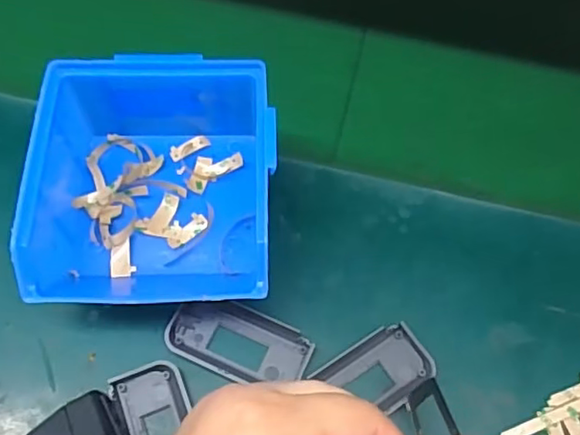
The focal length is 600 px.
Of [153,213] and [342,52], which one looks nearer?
[153,213]

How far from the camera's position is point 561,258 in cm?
35.3

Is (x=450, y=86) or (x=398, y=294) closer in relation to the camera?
(x=398, y=294)

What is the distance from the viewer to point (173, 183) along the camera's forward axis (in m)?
0.361

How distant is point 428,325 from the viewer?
32.9 cm

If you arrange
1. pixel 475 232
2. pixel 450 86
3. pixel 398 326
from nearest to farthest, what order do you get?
pixel 398 326, pixel 475 232, pixel 450 86

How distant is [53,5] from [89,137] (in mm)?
149

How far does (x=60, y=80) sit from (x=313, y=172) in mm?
155

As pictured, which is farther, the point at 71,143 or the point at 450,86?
the point at 450,86

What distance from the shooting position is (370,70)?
0.442 m

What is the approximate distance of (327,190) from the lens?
37.0 cm

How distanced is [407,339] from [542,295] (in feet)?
0.287

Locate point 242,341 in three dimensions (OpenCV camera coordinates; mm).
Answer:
(-26, 67, 323)

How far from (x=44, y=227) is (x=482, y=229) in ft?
0.813

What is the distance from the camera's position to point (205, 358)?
316mm

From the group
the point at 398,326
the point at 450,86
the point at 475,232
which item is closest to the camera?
the point at 398,326

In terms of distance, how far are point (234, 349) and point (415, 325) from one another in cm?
10.1

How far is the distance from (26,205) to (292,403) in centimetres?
16.8

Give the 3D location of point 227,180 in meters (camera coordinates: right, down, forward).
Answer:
(-0.038, -0.022, 0.363)

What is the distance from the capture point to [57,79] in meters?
0.326

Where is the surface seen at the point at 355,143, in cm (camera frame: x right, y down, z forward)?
(4.5, -5.1, 40.6)

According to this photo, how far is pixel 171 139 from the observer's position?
378 mm

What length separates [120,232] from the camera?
1.119ft
